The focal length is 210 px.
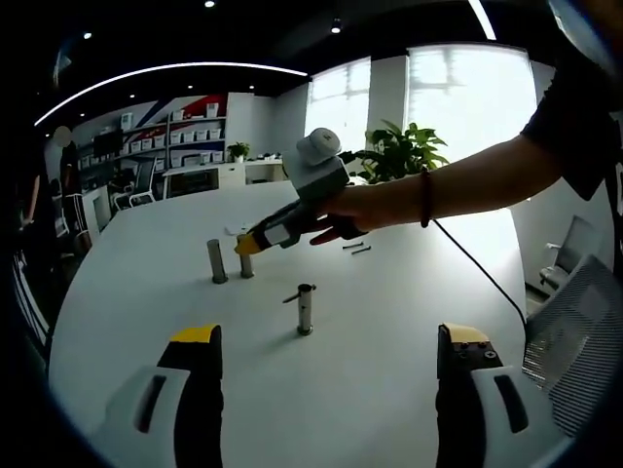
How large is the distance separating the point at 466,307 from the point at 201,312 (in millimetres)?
380

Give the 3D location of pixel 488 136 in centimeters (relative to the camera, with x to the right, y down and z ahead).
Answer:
(182.0, -112.7, 155.6)

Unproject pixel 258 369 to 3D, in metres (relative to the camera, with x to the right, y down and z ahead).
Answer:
(-0.065, 0.128, 0.164)

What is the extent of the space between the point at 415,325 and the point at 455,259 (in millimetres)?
250

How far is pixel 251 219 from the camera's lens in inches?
20.97

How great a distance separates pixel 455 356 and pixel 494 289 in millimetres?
351

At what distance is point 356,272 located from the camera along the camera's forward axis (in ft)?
1.11

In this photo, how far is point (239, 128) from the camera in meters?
4.58

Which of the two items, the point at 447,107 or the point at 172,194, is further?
the point at 172,194

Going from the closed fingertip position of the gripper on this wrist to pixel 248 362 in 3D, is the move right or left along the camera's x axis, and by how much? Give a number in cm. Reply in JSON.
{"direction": "left", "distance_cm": 8.0}

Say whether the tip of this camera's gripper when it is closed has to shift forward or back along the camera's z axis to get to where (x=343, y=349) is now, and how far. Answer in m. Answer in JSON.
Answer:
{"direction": "forward", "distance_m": 0.081}

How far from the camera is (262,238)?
26.5 cm

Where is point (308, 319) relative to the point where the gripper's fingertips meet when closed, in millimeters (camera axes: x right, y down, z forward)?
(-22, 27, 90)

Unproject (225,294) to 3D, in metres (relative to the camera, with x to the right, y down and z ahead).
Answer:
(-0.141, 0.080, 0.258)

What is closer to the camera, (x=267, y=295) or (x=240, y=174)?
(x=267, y=295)

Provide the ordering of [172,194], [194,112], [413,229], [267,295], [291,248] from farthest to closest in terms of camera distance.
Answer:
1. [194,112]
2. [172,194]
3. [413,229]
4. [291,248]
5. [267,295]

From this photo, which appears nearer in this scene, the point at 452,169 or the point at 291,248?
the point at 452,169

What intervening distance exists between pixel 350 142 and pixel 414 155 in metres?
2.81

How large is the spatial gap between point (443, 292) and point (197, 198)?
0.90 meters

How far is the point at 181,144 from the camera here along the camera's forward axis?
3742 millimetres

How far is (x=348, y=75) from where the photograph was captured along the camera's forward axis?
289.0 centimetres

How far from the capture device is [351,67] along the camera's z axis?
278.1cm

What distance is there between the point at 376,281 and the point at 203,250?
333mm

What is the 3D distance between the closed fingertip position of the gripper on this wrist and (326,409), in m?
0.09

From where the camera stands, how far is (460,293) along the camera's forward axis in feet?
0.94

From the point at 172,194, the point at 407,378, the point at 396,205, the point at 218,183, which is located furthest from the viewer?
the point at 172,194

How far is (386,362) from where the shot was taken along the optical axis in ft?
0.59
